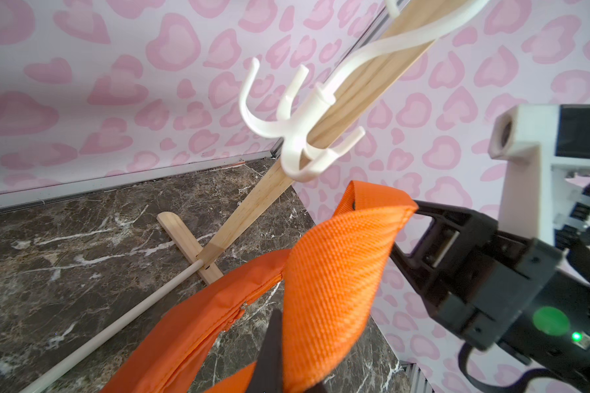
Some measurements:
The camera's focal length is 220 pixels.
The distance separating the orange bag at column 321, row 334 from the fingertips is 0.033 meters.
